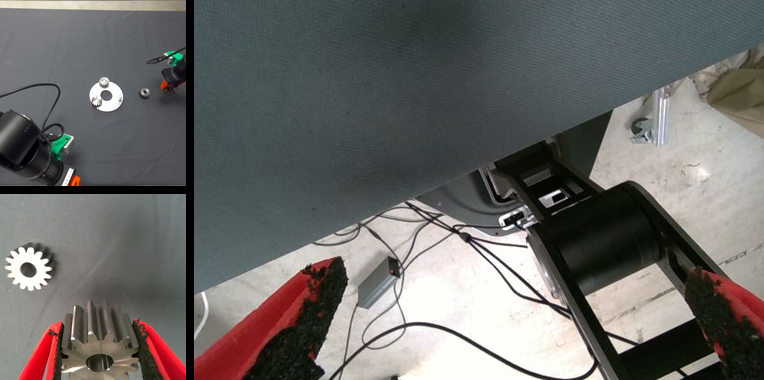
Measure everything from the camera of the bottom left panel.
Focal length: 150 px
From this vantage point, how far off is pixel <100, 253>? 156 millimetres.
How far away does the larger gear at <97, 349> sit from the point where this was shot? 79 millimetres.
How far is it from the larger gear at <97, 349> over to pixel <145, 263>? 116 millimetres.
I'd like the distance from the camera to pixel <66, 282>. 169 millimetres.
